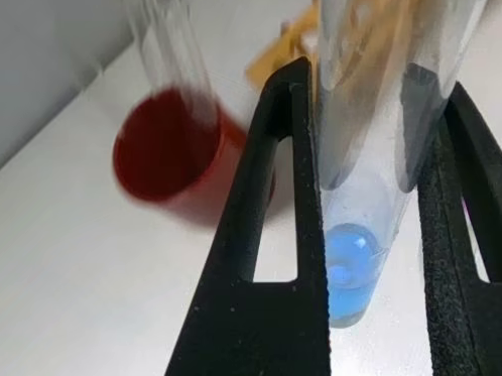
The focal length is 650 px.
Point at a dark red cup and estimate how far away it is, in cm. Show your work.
Location: (177, 151)
Endpoints: (157, 205), (199, 96)
Span in pixels = sqrt((199 - 157)^2 + (205 - 96)^2) = 117 px
Actual span ≈ 7.5 cm
Distance from the camera = focal length * actual span / span in pixels = 650 * 7.5 / 117 = 41.7 cm
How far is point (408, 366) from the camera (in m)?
0.383
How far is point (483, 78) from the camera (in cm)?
44.1
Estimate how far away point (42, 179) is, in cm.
55.8
